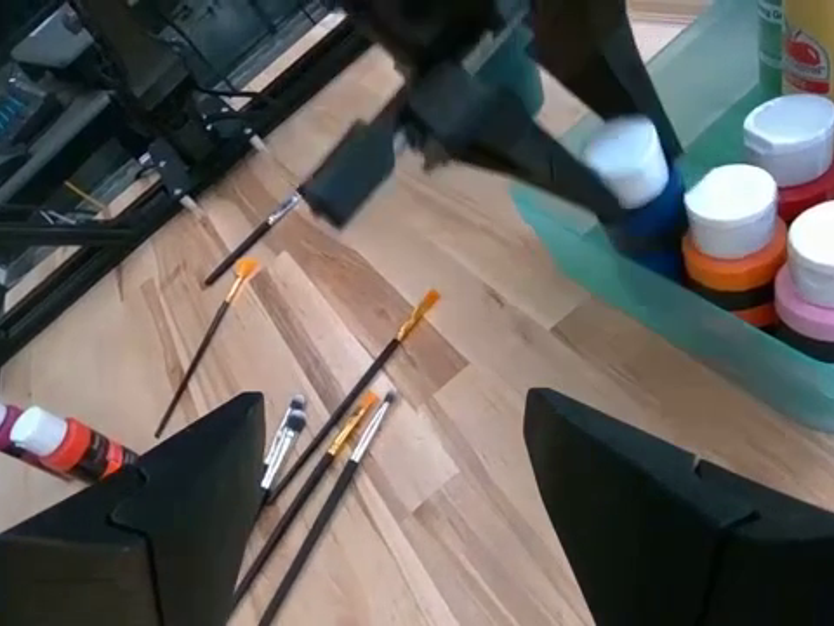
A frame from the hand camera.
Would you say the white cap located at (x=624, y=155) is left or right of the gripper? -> Right.
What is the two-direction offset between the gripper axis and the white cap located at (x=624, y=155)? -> Right by 89mm, then up by 37mm.
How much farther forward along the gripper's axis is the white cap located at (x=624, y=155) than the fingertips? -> Approx. 115mm.
